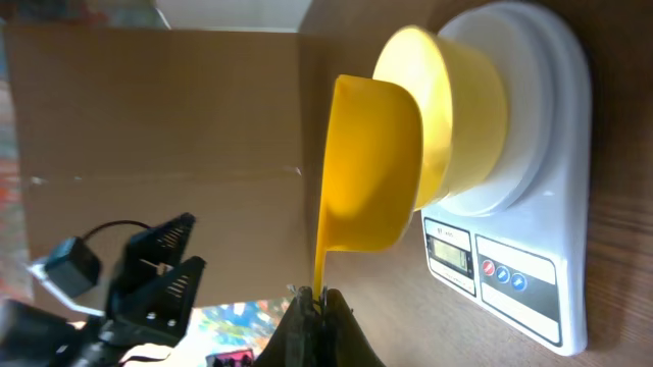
pixel (589, 111) camera distance (centimeters)	18
pixel (281, 100) camera distance (centimeters)	100
lens-to-pixel (484, 242) distance (centimeters)	24
